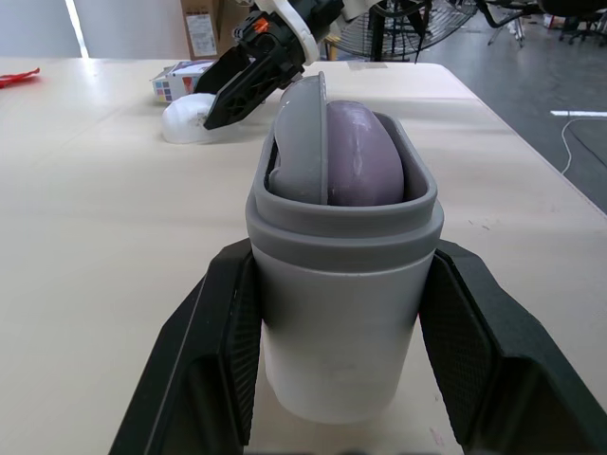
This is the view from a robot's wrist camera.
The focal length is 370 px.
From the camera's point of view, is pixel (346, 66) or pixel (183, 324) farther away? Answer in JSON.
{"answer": "pixel (346, 66)"}
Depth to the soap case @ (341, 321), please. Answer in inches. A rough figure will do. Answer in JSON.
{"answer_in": 3}
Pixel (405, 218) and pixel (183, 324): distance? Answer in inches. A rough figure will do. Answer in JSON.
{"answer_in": 2}
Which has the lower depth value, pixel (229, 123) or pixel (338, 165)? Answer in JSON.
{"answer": "pixel (338, 165)"}
